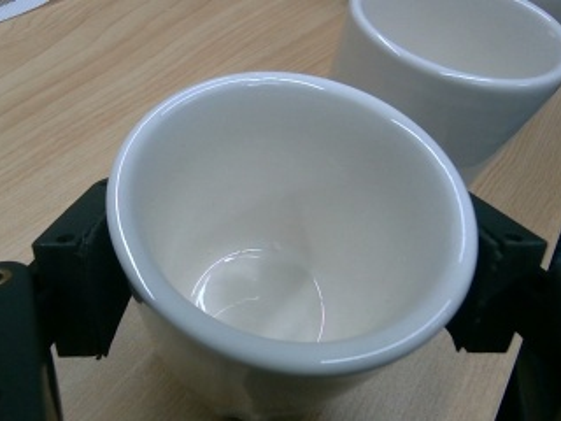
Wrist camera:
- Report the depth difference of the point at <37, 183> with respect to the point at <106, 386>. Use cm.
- 3.6 cm
